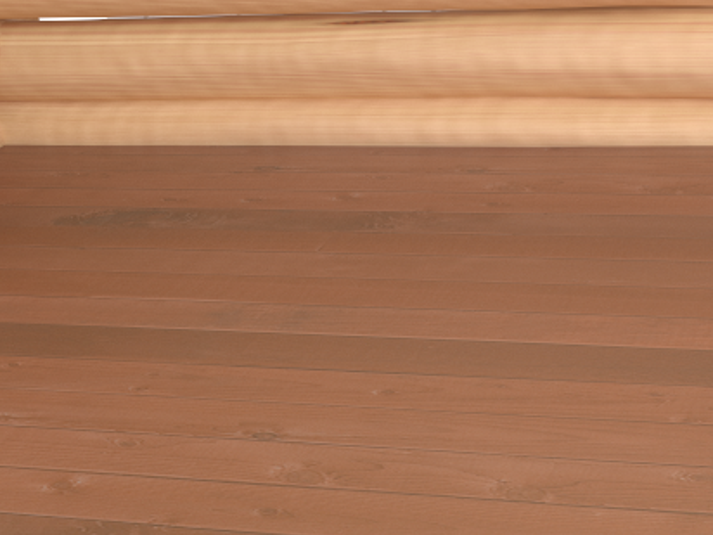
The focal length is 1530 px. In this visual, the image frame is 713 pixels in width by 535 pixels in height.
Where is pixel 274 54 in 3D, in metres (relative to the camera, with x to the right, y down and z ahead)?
(-0.31, -0.81, 5.88)

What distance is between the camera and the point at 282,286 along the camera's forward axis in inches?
182

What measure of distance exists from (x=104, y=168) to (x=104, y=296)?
4.32ft

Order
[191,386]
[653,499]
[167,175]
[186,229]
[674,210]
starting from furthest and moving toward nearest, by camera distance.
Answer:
[167,175] → [186,229] → [674,210] → [191,386] → [653,499]

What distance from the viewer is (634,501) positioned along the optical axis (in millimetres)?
3255

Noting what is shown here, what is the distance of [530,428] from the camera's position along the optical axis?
3.61 metres

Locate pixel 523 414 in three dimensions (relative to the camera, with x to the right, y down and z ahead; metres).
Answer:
(0.40, 0.35, 3.68)

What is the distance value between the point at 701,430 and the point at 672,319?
2.04 ft

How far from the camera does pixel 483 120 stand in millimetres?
5642

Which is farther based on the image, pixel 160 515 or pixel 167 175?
pixel 167 175

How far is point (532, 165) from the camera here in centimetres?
540

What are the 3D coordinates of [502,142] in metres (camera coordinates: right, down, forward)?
(0.54, -0.46, 5.62)

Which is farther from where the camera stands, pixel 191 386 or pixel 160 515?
pixel 191 386

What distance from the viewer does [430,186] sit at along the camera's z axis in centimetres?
531

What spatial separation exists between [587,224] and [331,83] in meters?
1.45

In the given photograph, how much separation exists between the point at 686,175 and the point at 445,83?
104 cm

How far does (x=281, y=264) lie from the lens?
15.7 feet

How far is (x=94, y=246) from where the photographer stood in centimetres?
512

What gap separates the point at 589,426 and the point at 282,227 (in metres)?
1.77

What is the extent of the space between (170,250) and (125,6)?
55.6 inches

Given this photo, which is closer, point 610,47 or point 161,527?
point 161,527

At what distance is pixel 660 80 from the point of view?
539 cm

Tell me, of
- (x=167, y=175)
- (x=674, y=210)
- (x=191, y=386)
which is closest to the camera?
(x=191, y=386)
